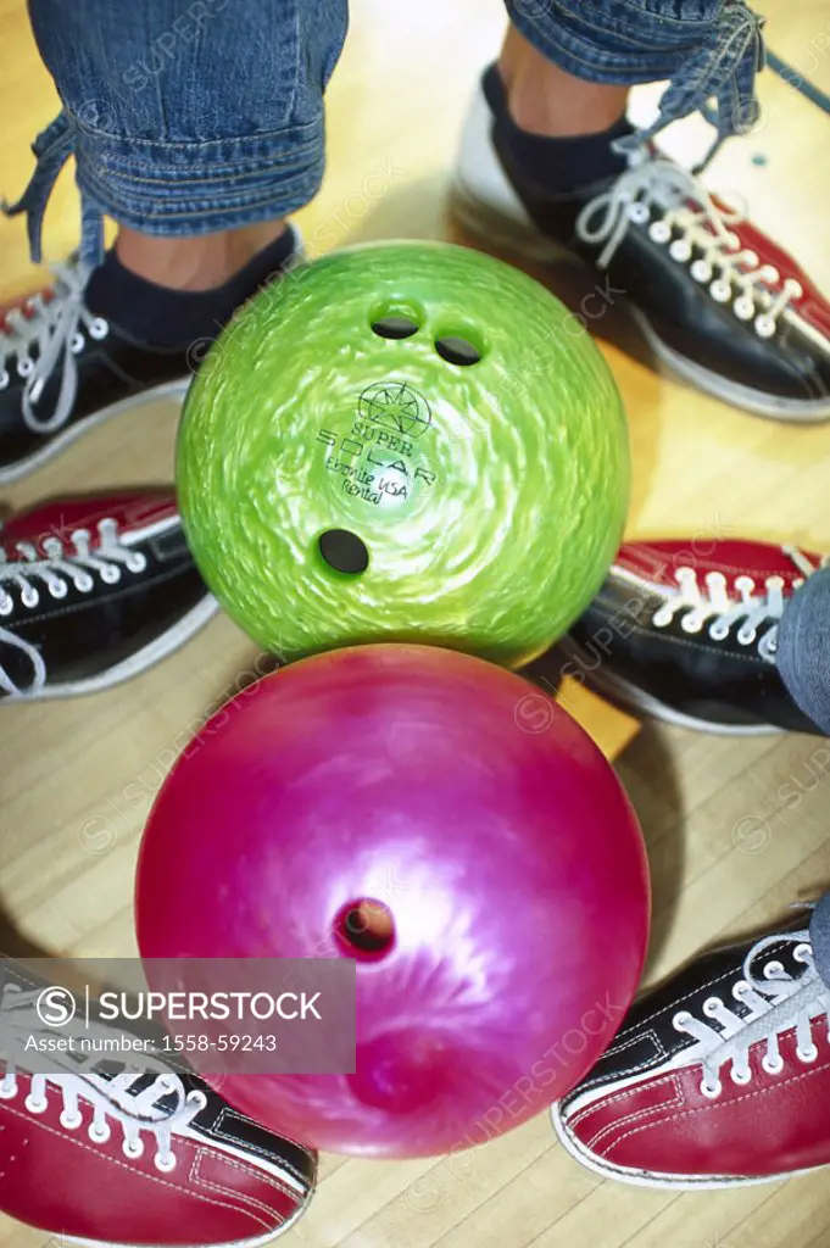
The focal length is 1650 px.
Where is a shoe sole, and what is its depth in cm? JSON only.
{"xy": [661, 1179], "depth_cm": 82.1}
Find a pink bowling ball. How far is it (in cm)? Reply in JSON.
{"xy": [410, 889], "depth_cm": 66.3}
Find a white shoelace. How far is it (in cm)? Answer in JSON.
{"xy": [689, 238], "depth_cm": 93.9}
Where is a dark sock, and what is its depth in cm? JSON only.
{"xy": [178, 307], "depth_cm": 87.6}
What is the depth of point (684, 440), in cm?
95.8
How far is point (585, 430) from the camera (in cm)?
73.8
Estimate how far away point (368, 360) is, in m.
0.713
